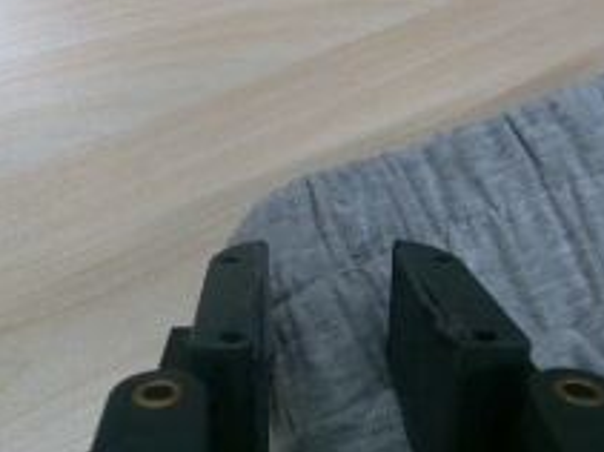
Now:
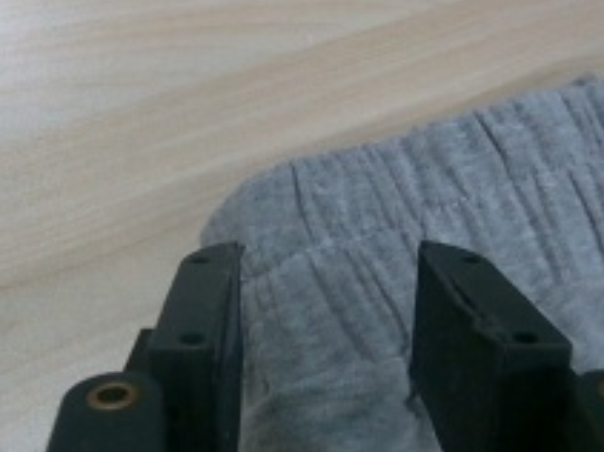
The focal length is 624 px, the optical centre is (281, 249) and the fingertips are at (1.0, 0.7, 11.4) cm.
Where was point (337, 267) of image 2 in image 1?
[360, 293]
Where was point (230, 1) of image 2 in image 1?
[237, 10]
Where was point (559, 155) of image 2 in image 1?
[600, 159]
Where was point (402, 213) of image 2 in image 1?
[425, 229]
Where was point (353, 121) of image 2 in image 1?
[371, 130]
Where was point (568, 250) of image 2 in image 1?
out of view
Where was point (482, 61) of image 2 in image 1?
[506, 56]
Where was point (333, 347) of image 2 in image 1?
[362, 380]
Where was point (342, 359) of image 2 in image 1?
[371, 391]
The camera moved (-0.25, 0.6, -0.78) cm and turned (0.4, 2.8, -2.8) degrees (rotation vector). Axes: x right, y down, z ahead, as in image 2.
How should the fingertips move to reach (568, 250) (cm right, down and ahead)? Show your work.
Match in image 1: out of view, so can't triangulate
Depth ≈ 12.9 cm
Right of the camera = (x − centre x) × depth ÷ focal length = (568 − 281) × 12.9 ÷ 624 = 5.9 cm
Down from the camera = (y − centre y) × depth ÷ focal length = (250 − 249) × 12.9 ÷ 624 = 0.0 cm
Offset = (right, down, depth) − fingertips = (5.9, 0.0, 12.9) − (1.0, 0.7, 11.4) = (4.9, -0.7, 1.5) cm
Would the fingertips close on that exact spot? no
